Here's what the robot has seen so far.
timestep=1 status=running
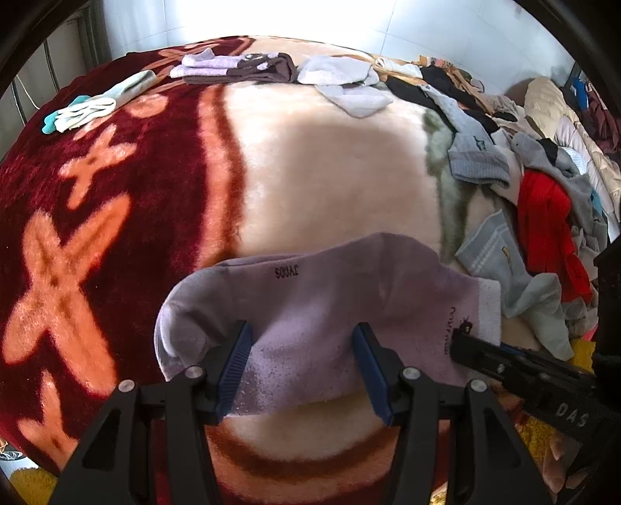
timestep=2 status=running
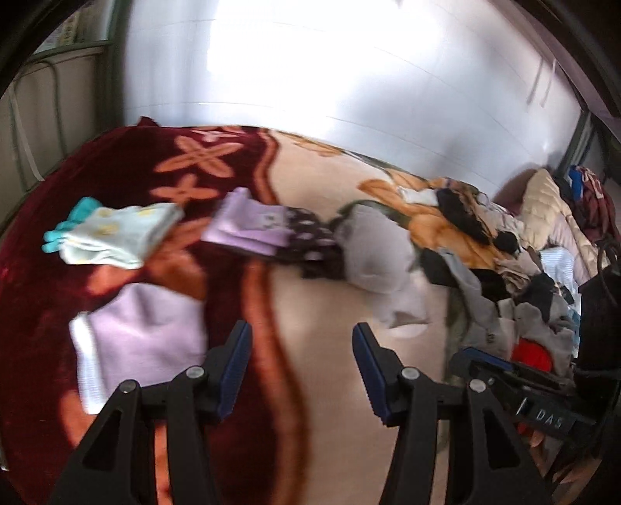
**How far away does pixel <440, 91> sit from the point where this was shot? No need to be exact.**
49 cm from the camera.

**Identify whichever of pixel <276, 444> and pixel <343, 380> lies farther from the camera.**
Pixel <343, 380>.

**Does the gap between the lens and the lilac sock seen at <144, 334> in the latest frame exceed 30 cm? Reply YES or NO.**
NO

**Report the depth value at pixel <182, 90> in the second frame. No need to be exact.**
About 45 cm.

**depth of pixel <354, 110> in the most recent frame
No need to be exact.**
The camera is 55 cm from pixel <354, 110> in the most recent frame.

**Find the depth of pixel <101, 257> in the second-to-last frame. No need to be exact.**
Roughly 12 cm.

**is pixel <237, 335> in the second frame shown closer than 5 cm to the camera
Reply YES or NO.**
NO

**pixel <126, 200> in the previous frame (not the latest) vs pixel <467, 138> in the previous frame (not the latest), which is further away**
It would be pixel <467, 138> in the previous frame (not the latest).

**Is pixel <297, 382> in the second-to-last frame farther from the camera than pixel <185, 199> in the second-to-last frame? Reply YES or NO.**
NO

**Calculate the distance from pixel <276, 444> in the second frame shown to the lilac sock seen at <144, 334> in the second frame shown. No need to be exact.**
It comes to 14 cm.

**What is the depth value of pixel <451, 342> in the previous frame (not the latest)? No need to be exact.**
Roughly 12 cm.

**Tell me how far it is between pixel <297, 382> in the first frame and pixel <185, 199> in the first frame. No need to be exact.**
Close to 13 cm.

